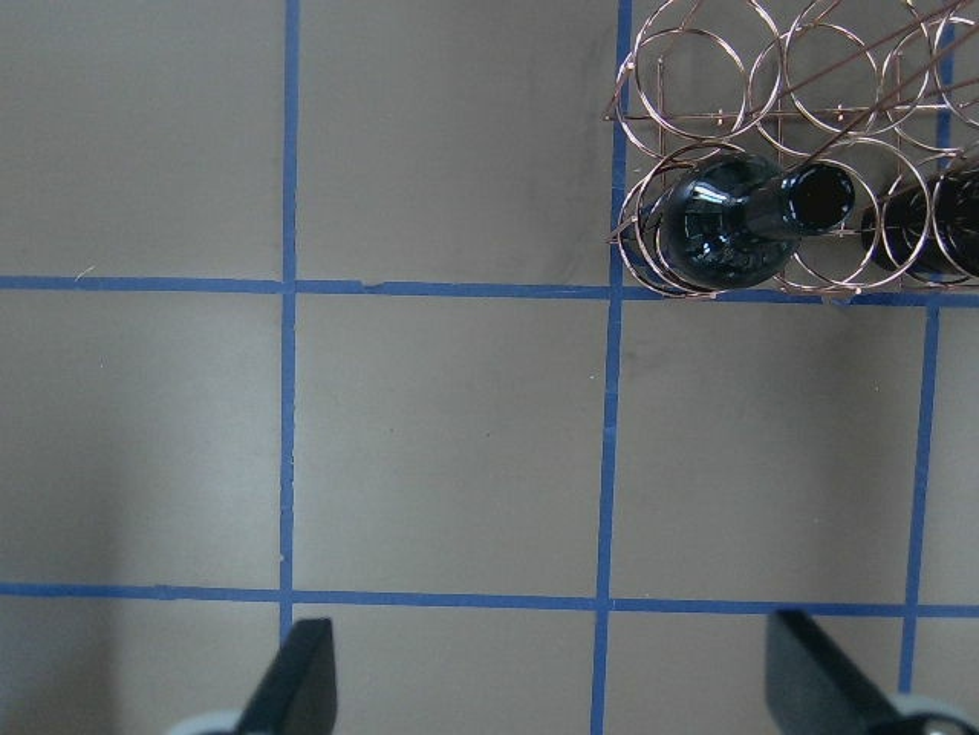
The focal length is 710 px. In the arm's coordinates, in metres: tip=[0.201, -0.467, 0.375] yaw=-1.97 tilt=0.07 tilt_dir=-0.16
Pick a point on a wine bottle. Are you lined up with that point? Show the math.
Wine bottle: at (956, 184)
Going straight down, the gripper lands at: (519, 434)
Error right in the picture ≈ 0.249 m
Error up in the picture ≈ 0.154 m
Picture right, in the arm's axes = (cos(yaw), sin(yaw)) = (cos(-1.97), sin(-1.97)) = (-0.389, -0.921)
Picture up, in the arm's axes = (-sin(yaw), cos(yaw)) = (0.921, -0.389)
Move = error right × picture right + error up × picture up = 0.249 × (-0.389, -0.921) + 0.154 × (0.921, -0.389) = (0.045, -0.289) m
Target = tip + move = (0.201, -0.467) + (0.045, -0.289) = (0.246, -0.756) m
Distance to move = √(0.045² + (-0.289)²) = 0.292 m
Lined up (within 0.02 m)? 0.292 ≥ 0.02, so no
